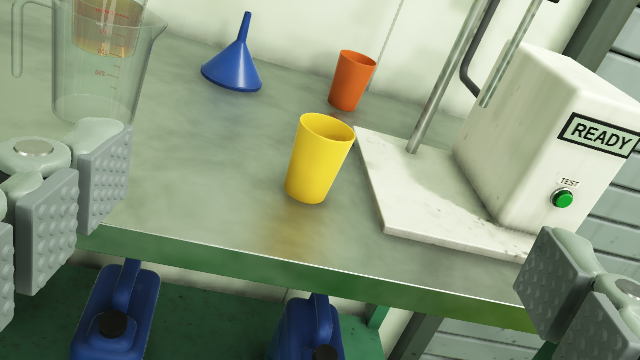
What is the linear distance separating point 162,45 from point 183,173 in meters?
0.444

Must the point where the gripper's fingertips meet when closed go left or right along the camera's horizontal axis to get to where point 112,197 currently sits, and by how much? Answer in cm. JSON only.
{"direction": "left", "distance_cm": 5.8}

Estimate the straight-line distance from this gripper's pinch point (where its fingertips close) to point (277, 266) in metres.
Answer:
0.435

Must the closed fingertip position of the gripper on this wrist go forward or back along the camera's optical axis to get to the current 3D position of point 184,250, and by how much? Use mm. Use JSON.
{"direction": "forward", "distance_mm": 400}

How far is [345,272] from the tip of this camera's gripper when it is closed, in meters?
0.448

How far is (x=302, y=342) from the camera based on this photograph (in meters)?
1.072

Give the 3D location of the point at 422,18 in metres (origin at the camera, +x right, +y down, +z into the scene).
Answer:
(0.216, -0.340, 1.098)

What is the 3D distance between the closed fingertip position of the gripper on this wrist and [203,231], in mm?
436

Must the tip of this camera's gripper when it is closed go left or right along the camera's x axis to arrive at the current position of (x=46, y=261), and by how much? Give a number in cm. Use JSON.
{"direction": "left", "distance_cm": 6.0}

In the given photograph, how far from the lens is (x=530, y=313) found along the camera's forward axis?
14.4 centimetres

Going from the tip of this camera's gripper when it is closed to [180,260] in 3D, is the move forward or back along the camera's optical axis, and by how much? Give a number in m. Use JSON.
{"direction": "forward", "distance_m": 0.407}

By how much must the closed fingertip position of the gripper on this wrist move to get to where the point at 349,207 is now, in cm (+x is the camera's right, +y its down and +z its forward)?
(3.6, 2.9, 55.8)

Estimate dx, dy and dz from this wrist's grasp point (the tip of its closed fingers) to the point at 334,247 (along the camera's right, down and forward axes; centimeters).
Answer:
(1.3, 7.1, 46.8)

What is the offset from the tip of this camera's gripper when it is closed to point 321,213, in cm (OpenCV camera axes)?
(-0.2, 3.5, 52.2)

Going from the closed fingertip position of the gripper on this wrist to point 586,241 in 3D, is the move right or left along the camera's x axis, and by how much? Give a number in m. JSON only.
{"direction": "right", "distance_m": 0.069}

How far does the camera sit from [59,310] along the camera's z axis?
3.933 ft

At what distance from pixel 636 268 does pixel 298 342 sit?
1047 mm

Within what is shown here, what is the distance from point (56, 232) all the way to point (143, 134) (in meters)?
0.616

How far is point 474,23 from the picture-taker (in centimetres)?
78.8

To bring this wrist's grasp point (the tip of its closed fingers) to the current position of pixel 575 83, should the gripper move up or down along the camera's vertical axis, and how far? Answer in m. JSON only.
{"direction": "up", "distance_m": 0.135}
